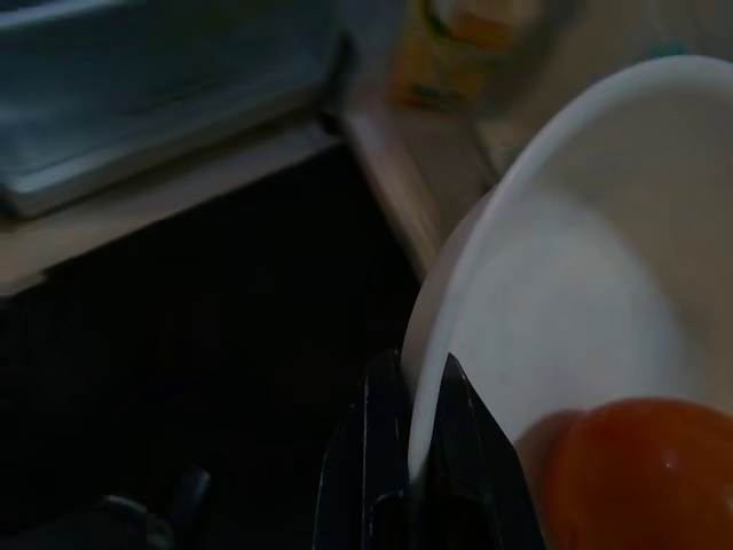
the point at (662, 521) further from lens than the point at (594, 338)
no
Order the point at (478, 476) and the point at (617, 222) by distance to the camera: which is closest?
the point at (478, 476)
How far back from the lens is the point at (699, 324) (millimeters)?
154 millimetres
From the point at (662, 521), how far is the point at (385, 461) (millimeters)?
71 millimetres
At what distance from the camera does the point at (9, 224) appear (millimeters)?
566 millimetres
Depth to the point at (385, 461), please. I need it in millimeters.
67 millimetres
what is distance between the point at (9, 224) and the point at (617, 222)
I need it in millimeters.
675 millimetres
